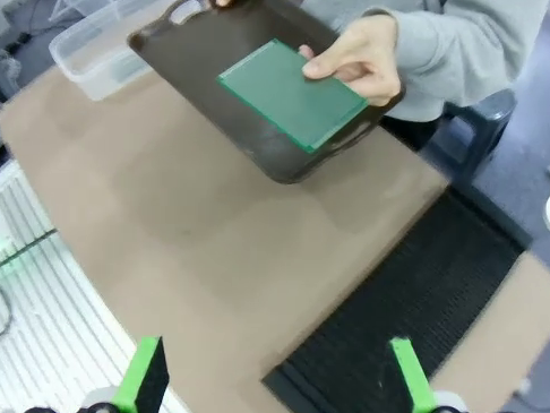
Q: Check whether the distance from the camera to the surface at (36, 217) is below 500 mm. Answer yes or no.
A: no
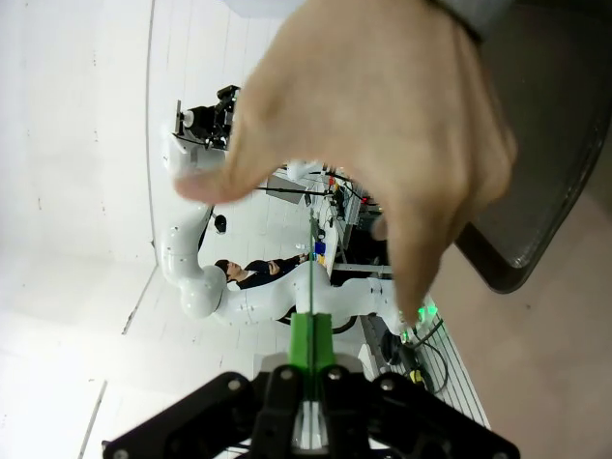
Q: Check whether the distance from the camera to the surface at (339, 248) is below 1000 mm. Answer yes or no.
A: no
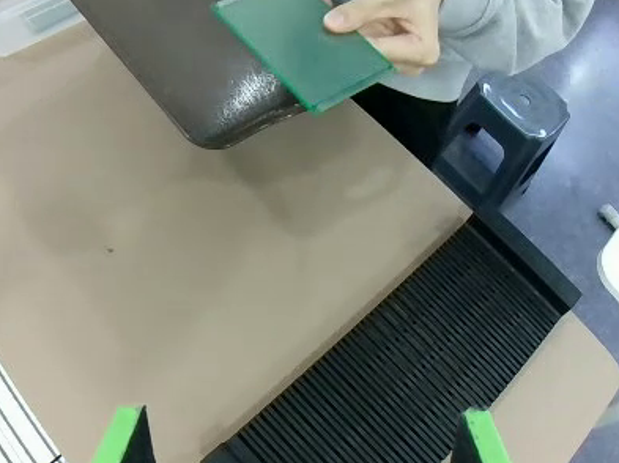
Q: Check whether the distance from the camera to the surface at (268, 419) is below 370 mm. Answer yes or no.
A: no
